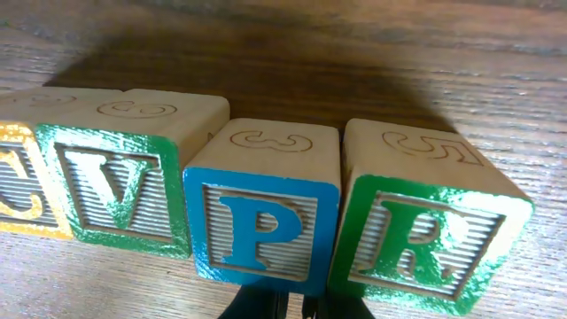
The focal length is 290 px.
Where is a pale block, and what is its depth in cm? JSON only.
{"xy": [262, 175], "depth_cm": 5.3}
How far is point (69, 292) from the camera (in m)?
0.132
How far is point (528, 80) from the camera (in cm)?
6.7
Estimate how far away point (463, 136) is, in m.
0.074
